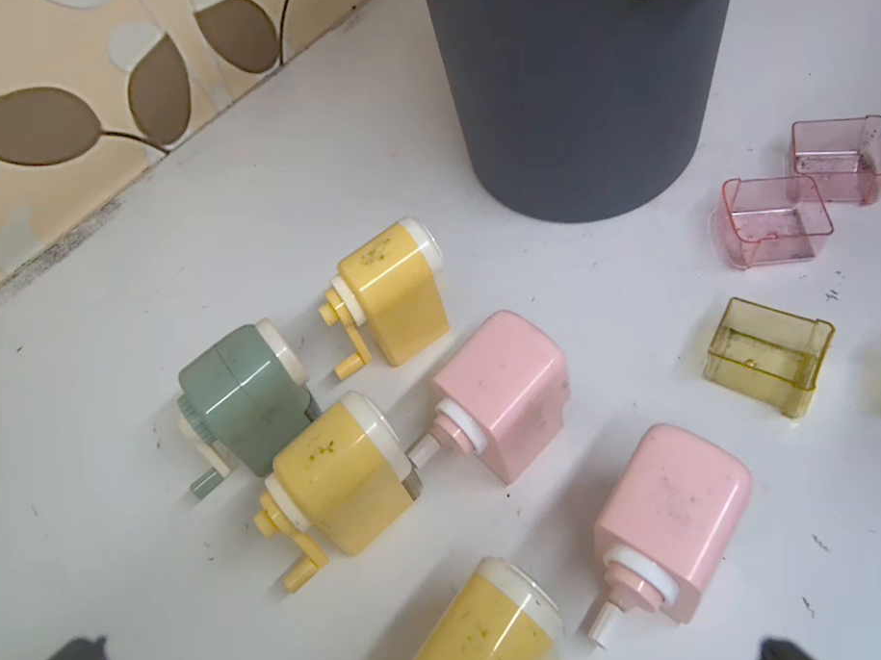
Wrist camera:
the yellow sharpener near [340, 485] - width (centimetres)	8
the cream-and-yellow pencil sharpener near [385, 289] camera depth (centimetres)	41
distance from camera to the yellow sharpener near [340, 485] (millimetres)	339
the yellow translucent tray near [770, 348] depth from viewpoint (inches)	16
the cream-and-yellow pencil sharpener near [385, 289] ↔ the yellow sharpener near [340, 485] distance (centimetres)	12
